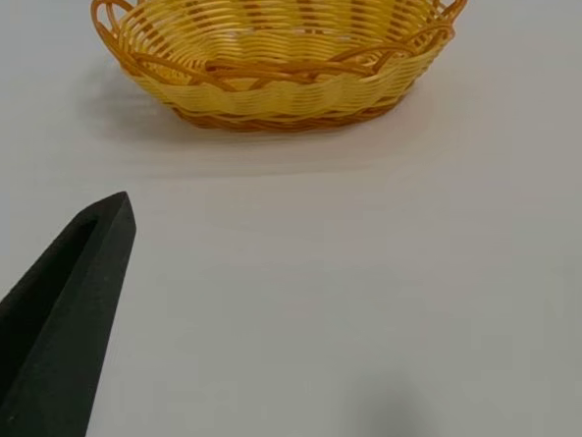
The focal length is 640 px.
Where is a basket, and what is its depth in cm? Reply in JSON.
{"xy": [278, 48], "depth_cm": 35.0}
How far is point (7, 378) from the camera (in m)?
0.085
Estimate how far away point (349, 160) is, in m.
0.302
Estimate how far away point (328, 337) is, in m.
0.225
